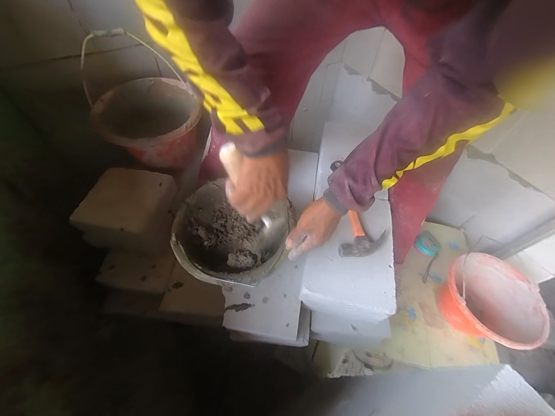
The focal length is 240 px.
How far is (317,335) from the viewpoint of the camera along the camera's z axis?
682 millimetres

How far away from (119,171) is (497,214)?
1315mm

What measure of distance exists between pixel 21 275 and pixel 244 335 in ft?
1.58

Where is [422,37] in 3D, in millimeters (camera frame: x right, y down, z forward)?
(247, -292, 410)

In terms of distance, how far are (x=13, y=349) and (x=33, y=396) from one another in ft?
0.28

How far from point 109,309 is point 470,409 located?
0.86 m

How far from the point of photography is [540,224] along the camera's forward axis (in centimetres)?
79.1

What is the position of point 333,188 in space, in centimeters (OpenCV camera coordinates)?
(8.6, -3.1, 36.8)

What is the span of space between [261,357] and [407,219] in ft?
3.82

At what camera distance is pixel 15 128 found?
27.02 inches

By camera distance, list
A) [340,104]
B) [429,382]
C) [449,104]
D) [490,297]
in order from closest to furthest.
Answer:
[449,104], [429,382], [490,297], [340,104]

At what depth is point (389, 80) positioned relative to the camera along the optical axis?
1.09m

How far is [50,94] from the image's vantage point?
805 mm

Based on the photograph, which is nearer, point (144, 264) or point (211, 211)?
point (211, 211)

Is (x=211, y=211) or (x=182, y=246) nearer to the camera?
(x=182, y=246)

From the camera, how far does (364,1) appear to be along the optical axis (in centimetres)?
40.7

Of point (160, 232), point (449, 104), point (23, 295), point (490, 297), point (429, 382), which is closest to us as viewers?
point (449, 104)

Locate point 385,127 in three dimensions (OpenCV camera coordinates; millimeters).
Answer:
(147, -109, 327)

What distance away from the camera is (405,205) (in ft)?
2.04

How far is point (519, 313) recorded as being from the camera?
0.71 meters

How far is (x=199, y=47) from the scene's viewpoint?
258 millimetres

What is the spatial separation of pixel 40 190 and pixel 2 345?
0.42 m

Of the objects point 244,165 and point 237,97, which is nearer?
point 237,97
